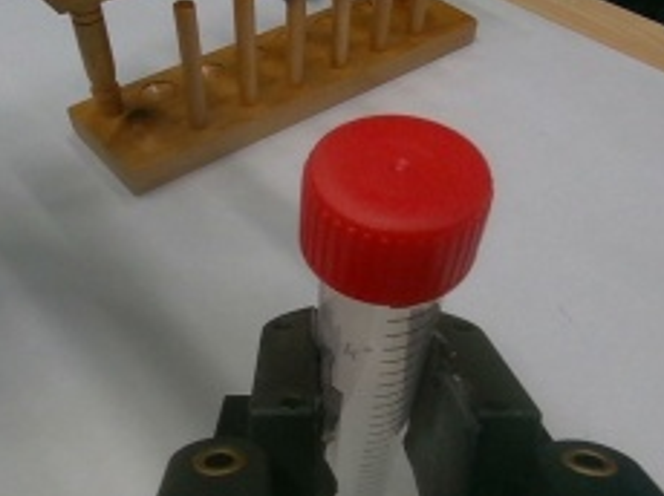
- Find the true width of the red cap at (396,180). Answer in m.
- 0.016 m.
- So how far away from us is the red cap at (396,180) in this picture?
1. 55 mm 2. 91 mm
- 1.
